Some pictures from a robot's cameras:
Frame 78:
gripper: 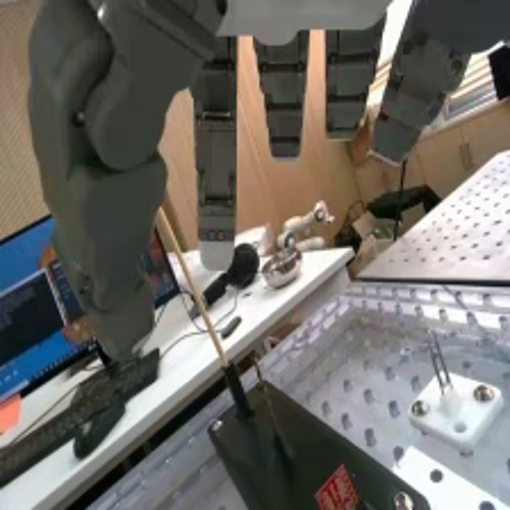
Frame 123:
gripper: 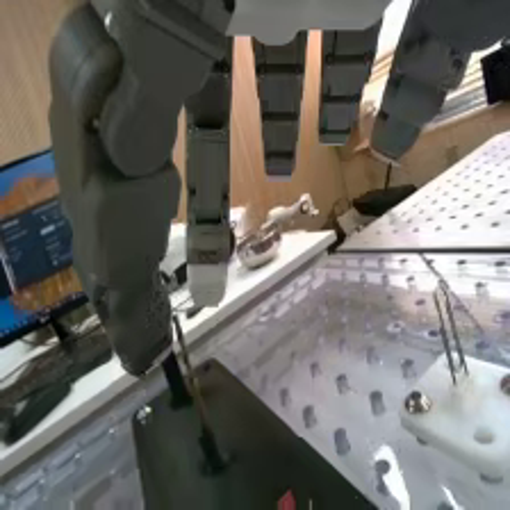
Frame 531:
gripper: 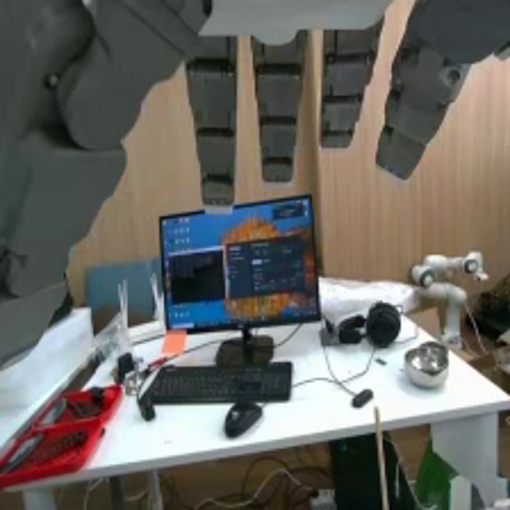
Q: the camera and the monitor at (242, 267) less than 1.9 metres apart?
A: yes
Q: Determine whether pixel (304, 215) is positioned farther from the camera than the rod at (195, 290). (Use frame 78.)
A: yes
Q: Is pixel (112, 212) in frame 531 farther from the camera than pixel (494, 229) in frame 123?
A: yes
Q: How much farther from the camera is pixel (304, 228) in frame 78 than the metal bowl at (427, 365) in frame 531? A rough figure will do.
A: 2.0 metres
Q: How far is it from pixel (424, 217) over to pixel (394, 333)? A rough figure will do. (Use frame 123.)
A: 0.2 metres
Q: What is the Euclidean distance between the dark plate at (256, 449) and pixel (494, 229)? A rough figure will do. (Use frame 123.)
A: 0.2 metres
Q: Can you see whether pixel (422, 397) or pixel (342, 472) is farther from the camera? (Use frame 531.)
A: pixel (342, 472)
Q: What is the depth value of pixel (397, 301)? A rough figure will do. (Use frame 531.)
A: 1.2 metres
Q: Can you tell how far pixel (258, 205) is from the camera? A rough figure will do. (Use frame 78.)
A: 2.9 metres
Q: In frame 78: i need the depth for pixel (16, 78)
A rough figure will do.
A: 2.3 metres
